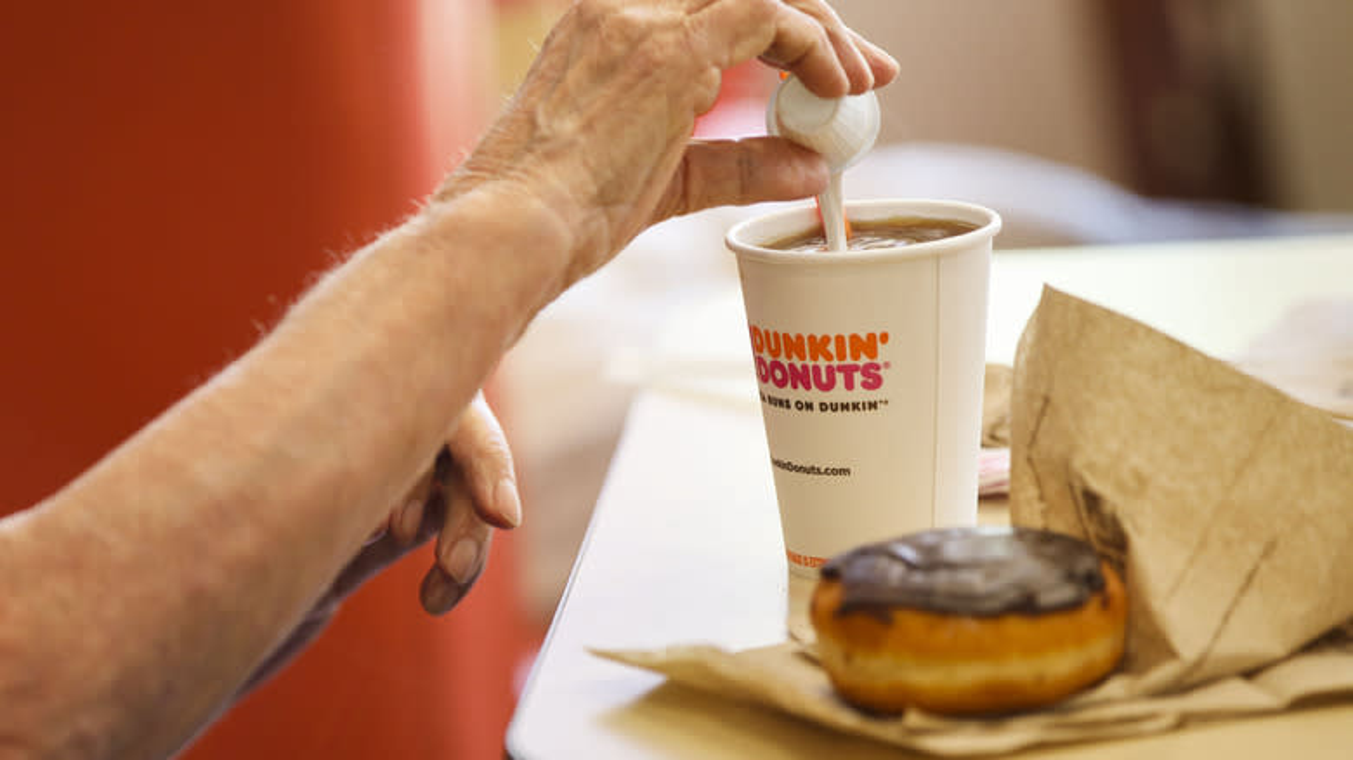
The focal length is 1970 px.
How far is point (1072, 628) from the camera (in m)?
0.55
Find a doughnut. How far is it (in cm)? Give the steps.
Pixel: (968, 622)
Endpoints: (816, 628), (1124, 611)
Apparent size = sqrt((1124 - 816)^2 + (628 - 611)^2) = 308 px
Actual size: about 8.6 cm
Distance = focal length * actual size / apparent size = 1970 * 8.6 / 308 = 55.0 cm
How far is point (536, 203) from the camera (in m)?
0.62
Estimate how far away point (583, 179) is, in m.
0.64
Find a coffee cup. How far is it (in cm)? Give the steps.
Pixel: (868, 373)
Endpoints: (857, 543), (875, 200)
Apparent size = sqrt((875 - 857)^2 + (543 - 200)^2) = 343 px
Actual size: about 11.5 cm
Distance = focal length * actual size / apparent size = 1970 * 11.5 / 343 = 66.0 cm
